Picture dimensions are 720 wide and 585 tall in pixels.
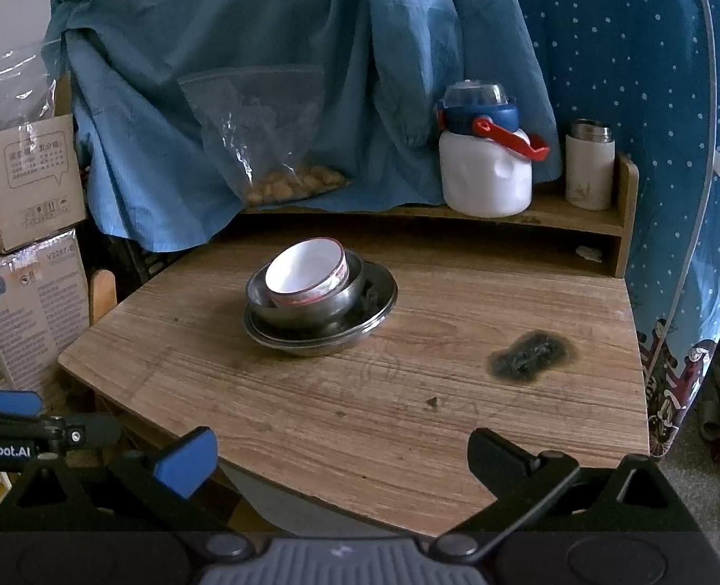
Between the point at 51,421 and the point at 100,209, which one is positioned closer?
the point at 51,421

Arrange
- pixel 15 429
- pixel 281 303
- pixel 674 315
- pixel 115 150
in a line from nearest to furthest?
pixel 15 429 < pixel 281 303 < pixel 674 315 < pixel 115 150

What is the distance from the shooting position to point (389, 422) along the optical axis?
1.007ft

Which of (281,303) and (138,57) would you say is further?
(138,57)

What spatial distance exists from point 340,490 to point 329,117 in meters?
0.501

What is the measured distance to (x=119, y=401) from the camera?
368 millimetres

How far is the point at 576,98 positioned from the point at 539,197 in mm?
151

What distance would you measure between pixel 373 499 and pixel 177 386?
243 mm

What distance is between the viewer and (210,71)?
49.6cm

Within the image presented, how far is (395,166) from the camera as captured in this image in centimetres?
53.7

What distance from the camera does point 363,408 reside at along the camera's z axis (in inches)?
12.74

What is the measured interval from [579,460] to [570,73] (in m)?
0.451

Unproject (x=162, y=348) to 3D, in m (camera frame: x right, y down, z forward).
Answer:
(-0.241, 0.065, 0.439)

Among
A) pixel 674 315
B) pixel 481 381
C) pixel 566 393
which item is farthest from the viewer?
pixel 674 315

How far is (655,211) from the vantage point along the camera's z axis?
0.423 meters

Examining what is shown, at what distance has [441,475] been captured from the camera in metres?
0.256

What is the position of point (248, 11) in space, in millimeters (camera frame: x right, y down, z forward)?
(-144, -392, 429)

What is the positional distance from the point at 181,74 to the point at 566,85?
54.3cm

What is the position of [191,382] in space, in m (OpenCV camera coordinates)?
(-0.175, 0.091, 0.380)

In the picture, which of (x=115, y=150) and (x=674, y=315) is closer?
(x=674, y=315)

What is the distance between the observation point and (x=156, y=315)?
51.0 centimetres

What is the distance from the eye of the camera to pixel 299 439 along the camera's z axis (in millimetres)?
305

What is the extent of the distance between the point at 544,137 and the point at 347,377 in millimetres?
369
